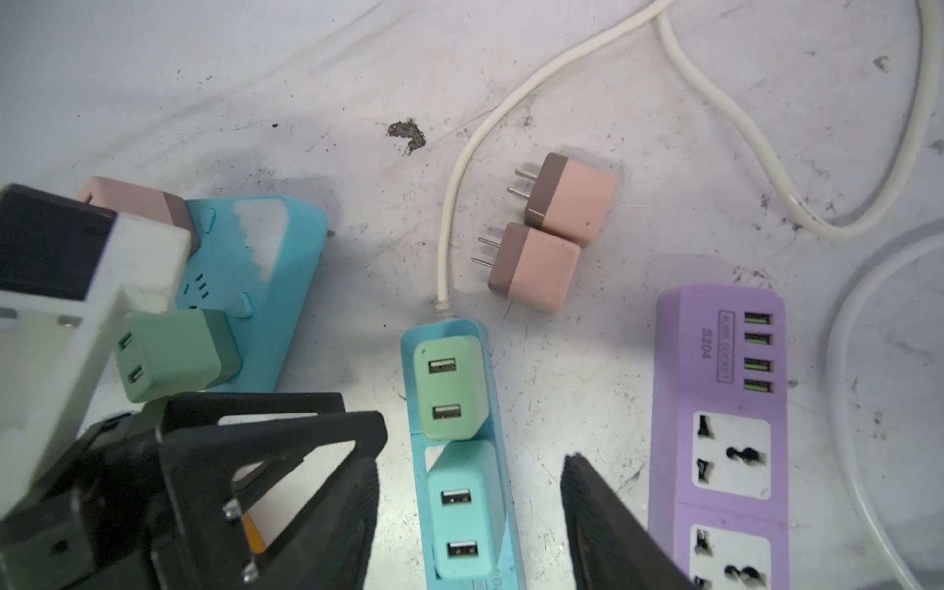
fingertip-to-blue mountain-shaped socket block distance: 7 inches
Wrist camera up/down from the gripper's centerline toward the teal plug @ (462, 521): down
the purple strip lateral offset from the jaws: right 5 inches
the green plug @ (449, 389) distance from fingertips: 2 inches
depth at the purple strip: 6 inches
